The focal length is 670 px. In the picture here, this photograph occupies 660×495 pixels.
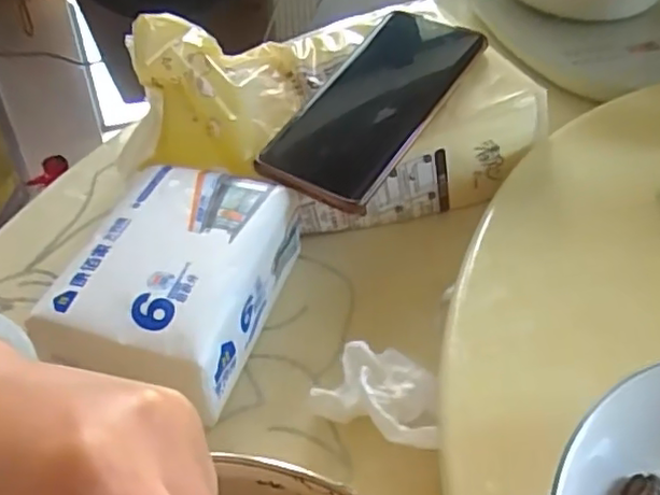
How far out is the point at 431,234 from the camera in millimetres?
446

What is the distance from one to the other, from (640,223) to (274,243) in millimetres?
212

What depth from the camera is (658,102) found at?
1.551 feet

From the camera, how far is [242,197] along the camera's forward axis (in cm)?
36.6

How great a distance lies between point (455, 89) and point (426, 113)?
0.092 feet

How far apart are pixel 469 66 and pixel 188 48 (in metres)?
0.175

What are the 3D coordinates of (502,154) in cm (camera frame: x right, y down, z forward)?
(11.1, -6.0, 42.8)

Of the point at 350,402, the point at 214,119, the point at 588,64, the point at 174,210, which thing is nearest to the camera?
the point at 350,402

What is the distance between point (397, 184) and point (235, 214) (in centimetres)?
11.0

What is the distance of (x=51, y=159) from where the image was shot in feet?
3.953

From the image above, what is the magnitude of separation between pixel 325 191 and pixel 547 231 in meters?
0.127

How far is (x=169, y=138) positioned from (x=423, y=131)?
0.493 ft

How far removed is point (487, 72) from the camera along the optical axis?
42.1 cm

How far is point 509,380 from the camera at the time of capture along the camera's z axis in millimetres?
301

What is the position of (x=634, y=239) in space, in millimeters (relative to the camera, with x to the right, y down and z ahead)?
(172, -5, 376)

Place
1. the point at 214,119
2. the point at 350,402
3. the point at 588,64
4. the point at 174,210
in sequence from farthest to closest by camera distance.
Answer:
the point at 588,64 → the point at 214,119 → the point at 174,210 → the point at 350,402

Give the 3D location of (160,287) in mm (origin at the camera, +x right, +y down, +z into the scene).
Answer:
(-81, 19, 318)

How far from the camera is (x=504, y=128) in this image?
0.414 m

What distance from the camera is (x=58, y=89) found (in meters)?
1.141

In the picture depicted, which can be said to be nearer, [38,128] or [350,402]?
[350,402]

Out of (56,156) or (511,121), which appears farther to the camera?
(56,156)

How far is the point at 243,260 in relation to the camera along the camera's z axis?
1.103ft

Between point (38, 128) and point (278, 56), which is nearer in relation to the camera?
point (278, 56)
